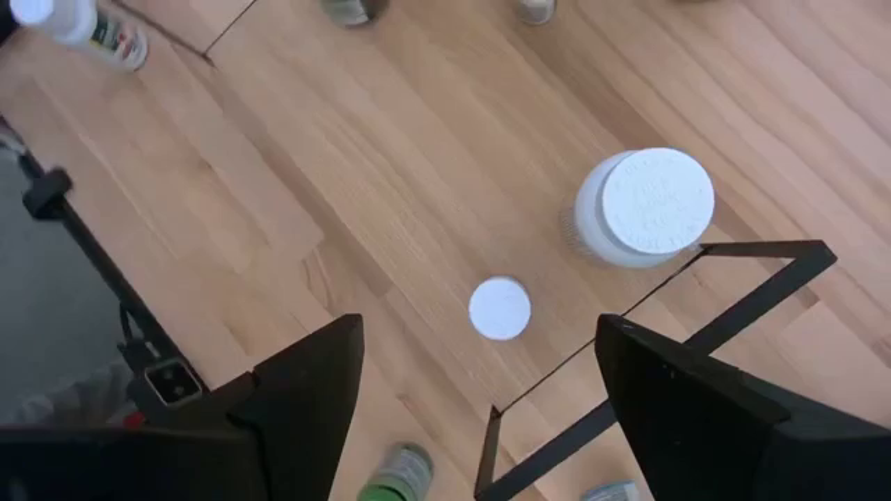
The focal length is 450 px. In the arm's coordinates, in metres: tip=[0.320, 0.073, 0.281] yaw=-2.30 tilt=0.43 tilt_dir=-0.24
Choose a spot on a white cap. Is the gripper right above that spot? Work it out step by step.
White cap: pixel (499, 308)
Going straight down, the gripper lands at: (520, 290)
Offset right in the picture: about -0.013 m
Offset up in the picture: about -0.011 m
Picture right, in the arm's axes = (cos(yaw), sin(yaw)) = (cos(-2.30), sin(-2.30)) = (-0.666, -0.746)
Picture up, in the arm's axes = (-sin(yaw), cos(yaw)) = (0.746, -0.666)
Move = offset right * picture right + offset up * picture up = -0.013 * (-0.666, -0.746) + (-0.011) * (0.746, -0.666) = (0.000, 0.017) m
Goal = tip + move = (0.320, 0.073) + (0.000, 0.017) = (0.320, 0.090) m
Distance to move = sqrt(0.000^2 + 0.017^2) = 0.017 m
Lined up (within 0.02 m)? 0.017 < 0.02, so yes
